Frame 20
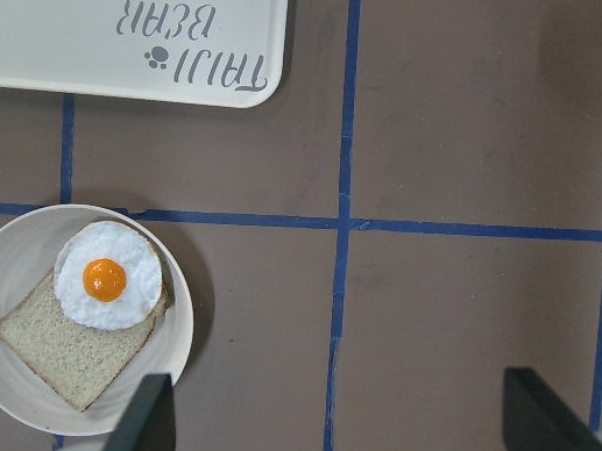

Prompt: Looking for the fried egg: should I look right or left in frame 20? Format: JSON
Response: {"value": "left"}

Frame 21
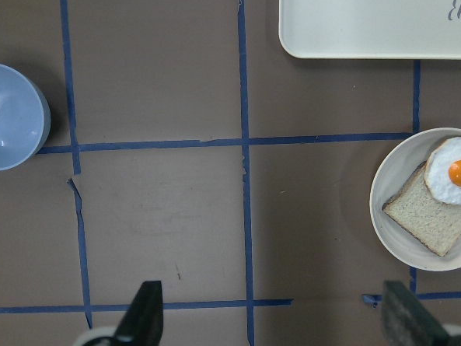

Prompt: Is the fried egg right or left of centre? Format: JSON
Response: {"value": "right"}

